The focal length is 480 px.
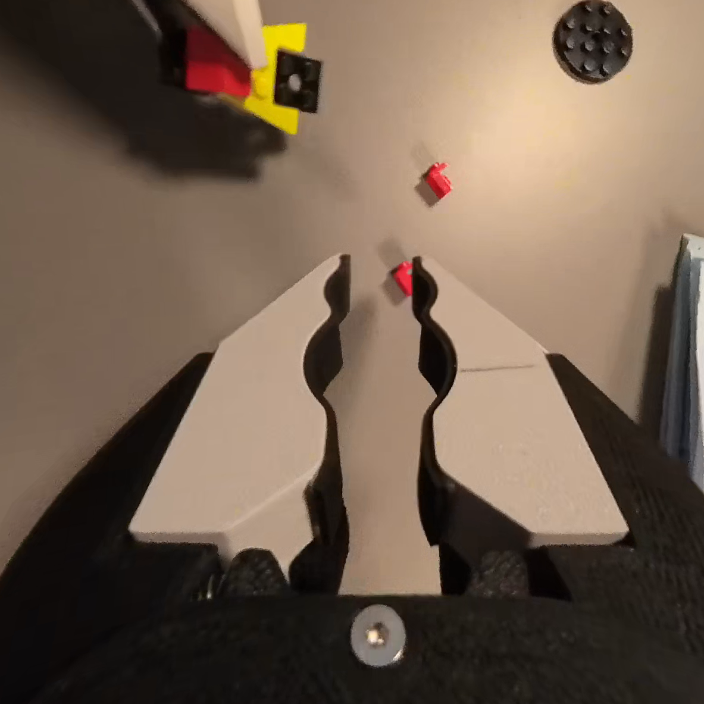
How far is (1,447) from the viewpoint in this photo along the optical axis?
16.3 cm

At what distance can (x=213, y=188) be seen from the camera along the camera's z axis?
165 millimetres

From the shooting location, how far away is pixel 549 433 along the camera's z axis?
7.8 cm

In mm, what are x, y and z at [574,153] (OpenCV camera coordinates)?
(89, -79, 177)

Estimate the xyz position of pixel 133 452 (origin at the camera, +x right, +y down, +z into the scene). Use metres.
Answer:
(-0.034, 0.015, 0.080)

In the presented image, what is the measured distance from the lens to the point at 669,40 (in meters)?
0.178

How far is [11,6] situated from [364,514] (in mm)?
208

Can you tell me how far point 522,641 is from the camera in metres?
0.052

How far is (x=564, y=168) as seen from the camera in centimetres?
17.7

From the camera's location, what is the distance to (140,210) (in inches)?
6.41

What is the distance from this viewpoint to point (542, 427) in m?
0.079

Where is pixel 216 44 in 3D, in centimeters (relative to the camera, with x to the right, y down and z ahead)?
(-3.7, -8.5, 12.6)

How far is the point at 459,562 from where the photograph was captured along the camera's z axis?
180mm
